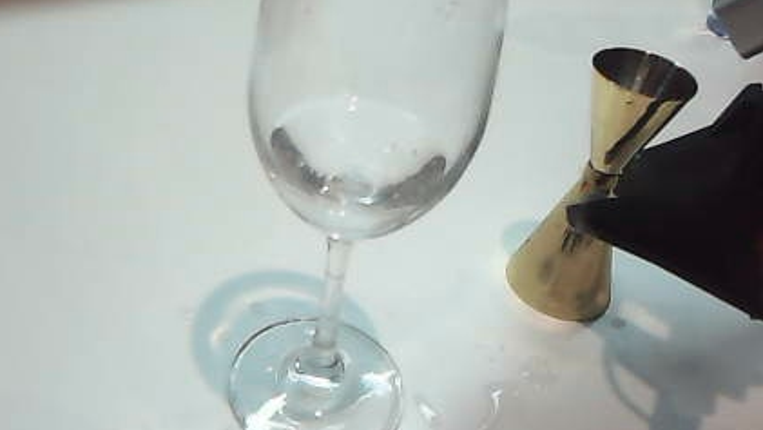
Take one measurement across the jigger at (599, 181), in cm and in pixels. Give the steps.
Real size ≈ 13.2 cm
Edge pixels: (546, 312), (652, 55)
Size in pixels = √((652 − 546)² + (312 − 55)²) = 278 px
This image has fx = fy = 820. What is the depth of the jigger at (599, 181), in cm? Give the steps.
Depth = focal length × real size ÷ size in pixels = 820 × 13.2 ÷ 278 = 38.9 cm
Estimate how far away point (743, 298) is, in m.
0.30
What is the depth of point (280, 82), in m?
0.24
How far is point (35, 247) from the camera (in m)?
0.40
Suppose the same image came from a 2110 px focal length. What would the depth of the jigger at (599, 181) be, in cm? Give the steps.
Depth = focal length × real size ÷ size in pixels = 2110 × 13.2 ÷ 278 = 100.2 cm
